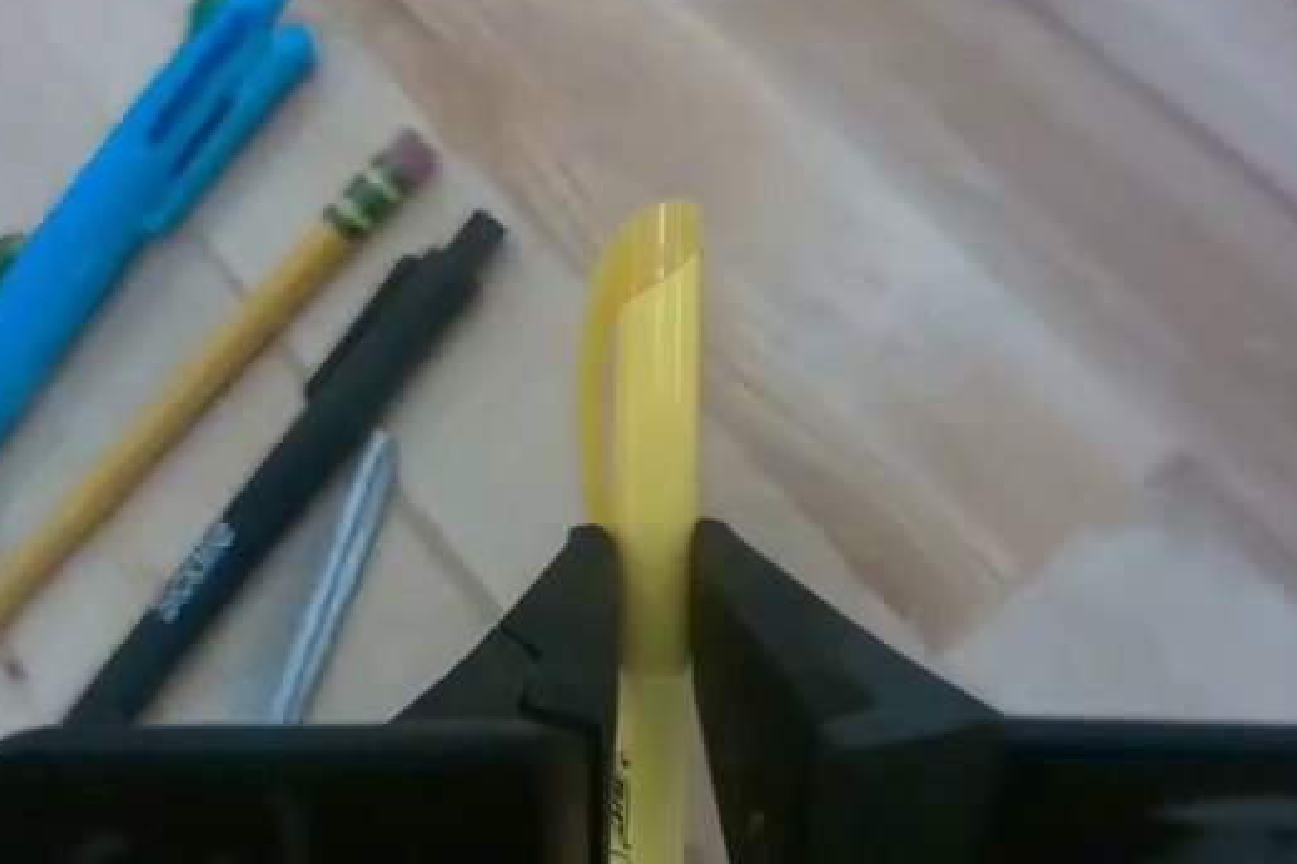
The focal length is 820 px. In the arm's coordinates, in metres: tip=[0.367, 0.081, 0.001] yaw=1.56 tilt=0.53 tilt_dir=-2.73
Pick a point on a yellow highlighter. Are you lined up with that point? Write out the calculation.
Yellow highlighter: pixel (644, 391)
Spot straight below the gripper: (655, 551)
Offset right in the picture ≈ 0.001 m
Offset up in the picture ≈ 0.022 m
Picture right, in the arm's axes = (cos(yaw), sin(yaw)) = (cos(1.56), sin(1.56)) = (0.011, 1.000)
Picture up, in the arm's axes = (-sin(yaw), cos(yaw)) = (-1.000, 0.011)
Move = offset right · picture right + offset up · picture up = 0.001 · (0.011, 1.000) + 0.022 · (-1.000, 0.011) = (-0.022, 0.001) m
Goal = tip + move = (0.367, 0.081) + (-0.022, 0.001) = (0.345, 0.082) m
Distance to move = √((-0.022)² + 0.001²) = 0.022 m
Lined up (within 0.02 m)? 0.022 ≥ 0.02, so no
